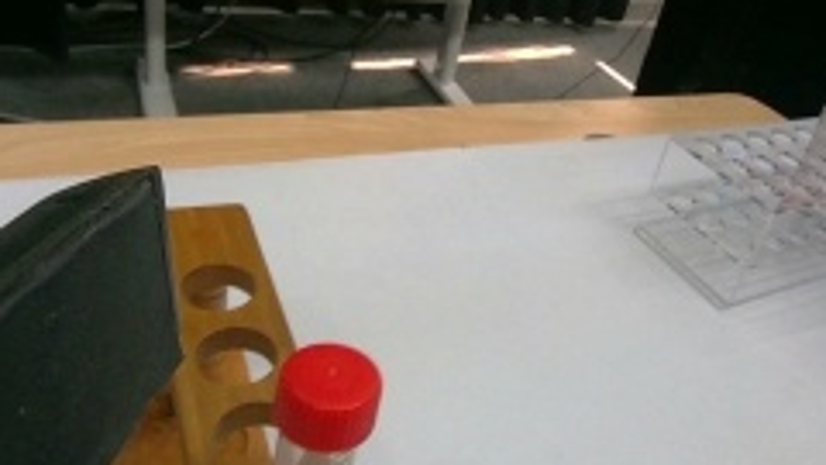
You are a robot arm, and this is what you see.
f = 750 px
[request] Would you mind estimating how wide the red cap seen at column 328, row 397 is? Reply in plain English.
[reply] The physical width of the red cap seen at column 328, row 397 comes out to 2.0 cm.
